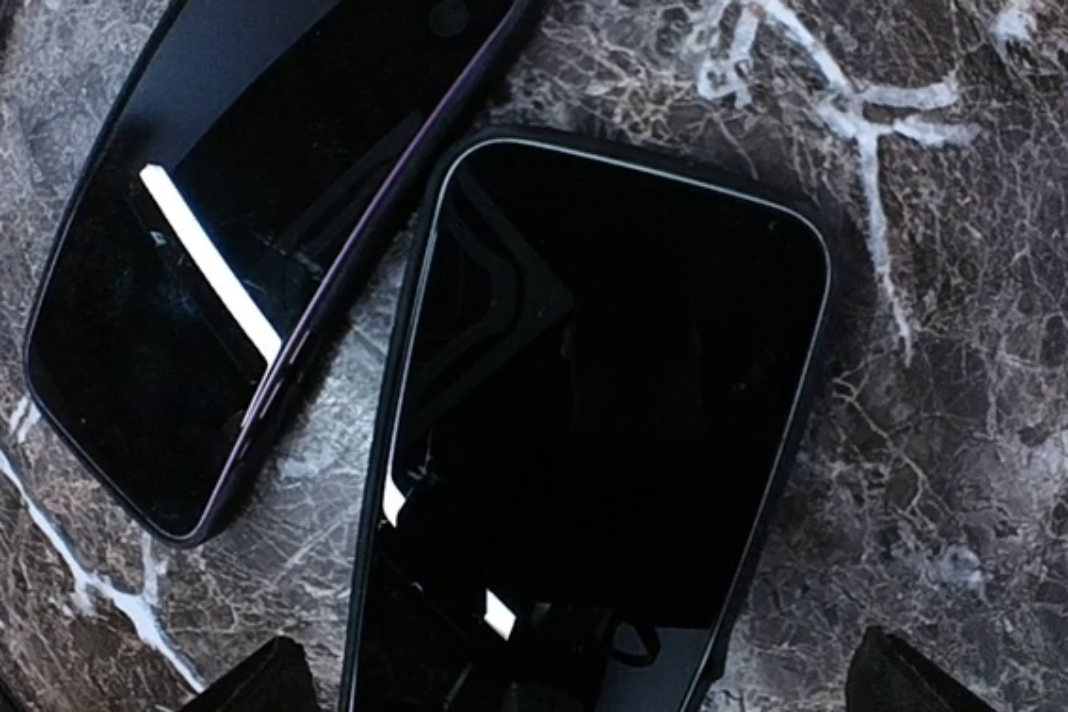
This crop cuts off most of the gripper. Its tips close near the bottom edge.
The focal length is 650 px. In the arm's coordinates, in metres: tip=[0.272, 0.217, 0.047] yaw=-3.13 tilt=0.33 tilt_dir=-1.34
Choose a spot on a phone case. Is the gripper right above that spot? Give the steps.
Phone case: at (816, 240)
Going straight down, the gripper lands at: (593, 607)
Error right in the image ≈ 0.039 m
Error up in the image ≈ 0.070 m
Image right, in the arm's axes = (cos(yaw), sin(yaw)) = (cos(-3.13), sin(-3.13)) = (-1.000, -0.012)
Image up, in the arm's axes = (-sin(yaw), cos(yaw)) = (0.012, -1.000)
Move = error right × image right + error up × image up = 0.039 × (-1.000, -0.012) + 0.070 × (0.012, -1.000) = (-0.038, -0.070) m
Target = tip + move = (0.272, 0.217) + (-0.038, -0.070) = (0.234, 0.147) m
Length of the move = √((-0.038)² + (-0.070)²) = 0.080 m
Lined up (within 0.02 m)? 0.080 ≥ 0.02, so no
